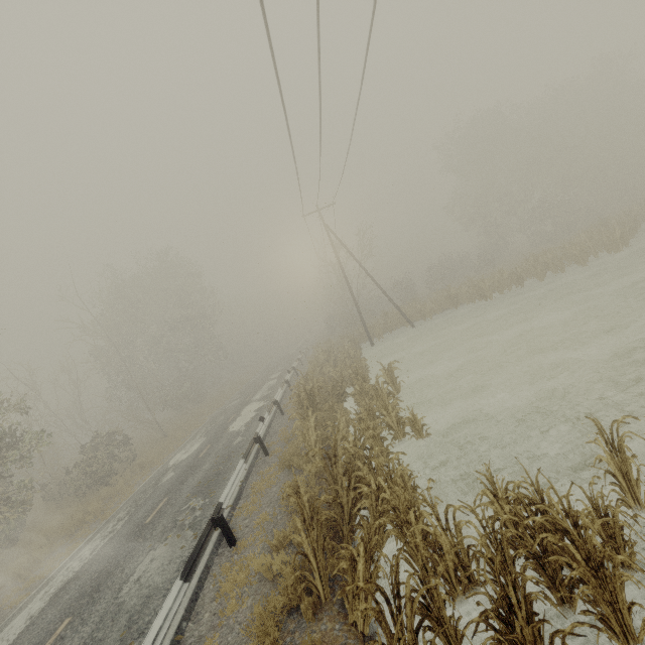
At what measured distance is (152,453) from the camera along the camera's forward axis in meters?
22.8

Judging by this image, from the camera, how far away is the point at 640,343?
9875 millimetres

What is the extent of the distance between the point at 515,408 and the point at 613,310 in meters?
7.40

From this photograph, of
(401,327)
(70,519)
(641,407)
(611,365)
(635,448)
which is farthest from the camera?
(401,327)

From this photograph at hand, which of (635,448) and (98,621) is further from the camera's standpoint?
(98,621)

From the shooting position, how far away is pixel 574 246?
805 inches

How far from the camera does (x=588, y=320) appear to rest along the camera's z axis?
13117 mm

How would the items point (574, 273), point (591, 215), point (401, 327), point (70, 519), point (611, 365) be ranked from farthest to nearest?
point (591, 215), point (401, 327), point (574, 273), point (70, 519), point (611, 365)

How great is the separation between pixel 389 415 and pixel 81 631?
908cm

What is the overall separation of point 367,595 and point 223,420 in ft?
65.2

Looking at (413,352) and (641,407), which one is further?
(413,352)

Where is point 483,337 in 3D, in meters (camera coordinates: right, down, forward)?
(8.57, 0.78, 17.19)

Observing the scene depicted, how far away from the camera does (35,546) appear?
14.7 metres

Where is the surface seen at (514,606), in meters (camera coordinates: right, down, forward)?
(2.00, 2.95, 3.35)

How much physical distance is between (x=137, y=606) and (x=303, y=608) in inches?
185

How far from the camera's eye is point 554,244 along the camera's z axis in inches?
1310

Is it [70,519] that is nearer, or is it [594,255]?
[70,519]

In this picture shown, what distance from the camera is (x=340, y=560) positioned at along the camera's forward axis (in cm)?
602

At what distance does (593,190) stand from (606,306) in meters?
32.7

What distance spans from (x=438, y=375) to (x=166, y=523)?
12179 mm
